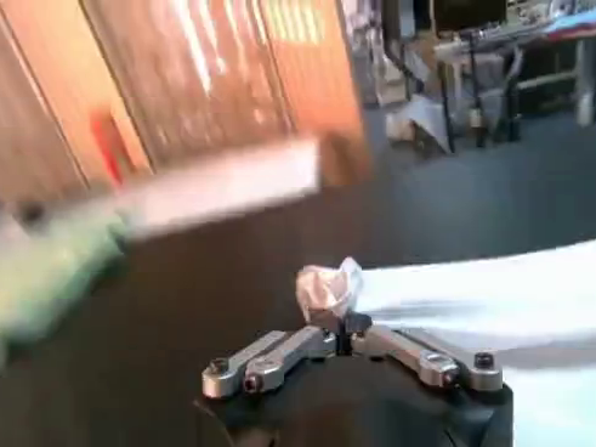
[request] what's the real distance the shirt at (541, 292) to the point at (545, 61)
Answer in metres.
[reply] 4.17
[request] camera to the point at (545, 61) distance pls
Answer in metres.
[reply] 3.55
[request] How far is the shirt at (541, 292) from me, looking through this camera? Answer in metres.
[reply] 0.29
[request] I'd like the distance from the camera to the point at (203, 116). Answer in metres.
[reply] 1.35
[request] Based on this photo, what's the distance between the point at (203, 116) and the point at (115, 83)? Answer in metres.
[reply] 0.28
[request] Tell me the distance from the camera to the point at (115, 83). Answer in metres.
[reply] 1.28
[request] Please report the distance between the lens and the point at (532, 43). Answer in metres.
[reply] 1.92
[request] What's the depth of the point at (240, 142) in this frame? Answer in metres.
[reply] 1.38
